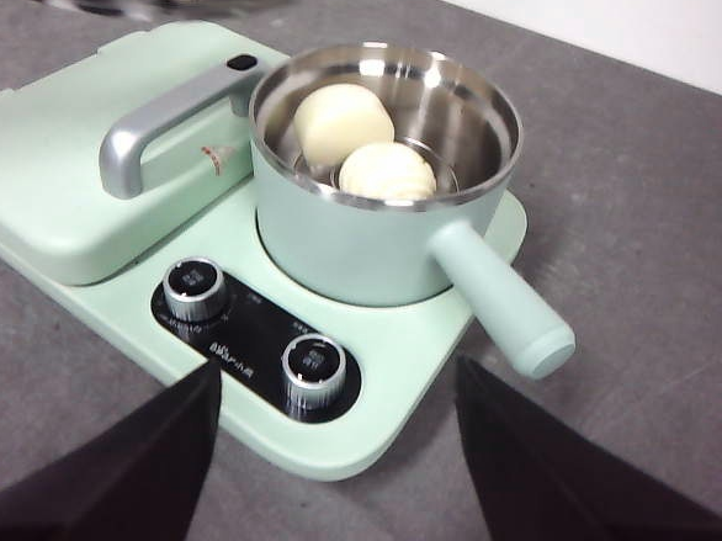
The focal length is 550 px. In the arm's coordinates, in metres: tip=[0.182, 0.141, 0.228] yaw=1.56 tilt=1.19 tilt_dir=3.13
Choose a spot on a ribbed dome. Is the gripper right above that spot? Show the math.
Ribbed dome: at (388, 171)
Where the gripper would land: below the picture
Error right in the picture: about 0.028 m
Error up in the picture: about 0.184 m
Picture right, in the arm's axes = (cos(yaw), sin(yaw)) = (cos(1.56), sin(1.56)) = (0.011, 1.000)
Picture up, in the arm's axes = (-sin(yaw), cos(yaw)) = (-1.000, 0.011)
Move = error right * picture right + error up * picture up = 0.028 * (0.011, 1.000) + 0.184 * (-1.000, 0.011) = (-0.184, 0.030) m
Goal = tip + move = (0.182, 0.141) + (-0.184, 0.030) = (-0.002, 0.171) m
Length of the move = sqrt((-0.184)^2 + 0.030^2) = 0.186 m
Lined up (within 0.02 m)? 0.186 >= 0.02, so no
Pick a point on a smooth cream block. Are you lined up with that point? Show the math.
Smooth cream block: at (340, 122)
Where the gripper would land: below the picture
Error right in the picture: about 0.001 m
Error up in the picture: about 0.233 m
Picture right, in the arm's axes = (cos(yaw), sin(yaw)) = (cos(1.56), sin(1.56)) = (0.011, 1.000)
Picture up, in the arm's axes = (-sin(yaw), cos(yaw)) = (-1.000, 0.011)
Move = error right * picture right + error up * picture up = 0.001 * (0.011, 1.000) + 0.233 * (-1.000, 0.011) = (-0.233, 0.004) m
Goal = tip + move = (0.182, 0.141) + (-0.233, 0.004) = (-0.051, 0.145) m
Length of the move = sqrt((-0.233)^2 + 0.004^2) = 0.233 m
Lined up (within 0.02 m)? 0.233 >= 0.02, so no
